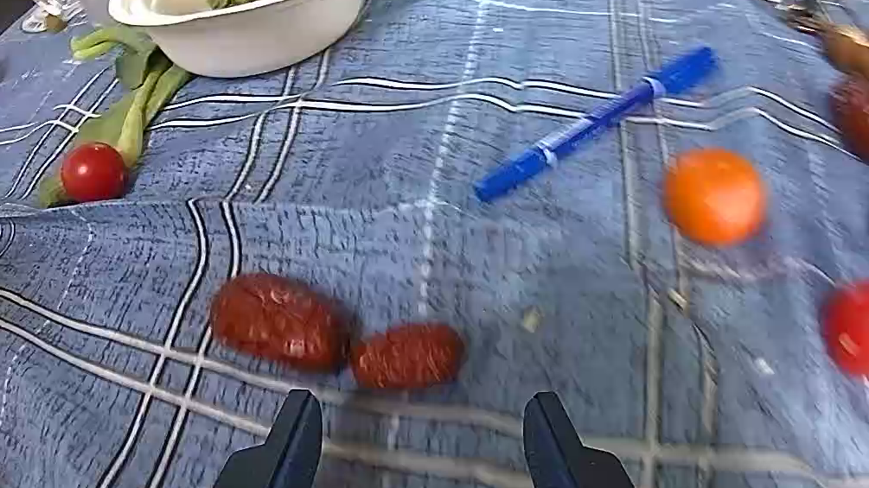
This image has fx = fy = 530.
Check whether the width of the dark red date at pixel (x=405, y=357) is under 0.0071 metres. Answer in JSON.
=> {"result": false}
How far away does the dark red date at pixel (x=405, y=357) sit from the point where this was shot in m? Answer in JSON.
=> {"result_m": 0.142}
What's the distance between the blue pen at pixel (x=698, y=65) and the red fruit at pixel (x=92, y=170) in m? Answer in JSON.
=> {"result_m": 0.275}
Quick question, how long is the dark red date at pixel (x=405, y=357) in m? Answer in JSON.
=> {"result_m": 0.030}
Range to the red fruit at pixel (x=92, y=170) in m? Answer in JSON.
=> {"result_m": 0.203}
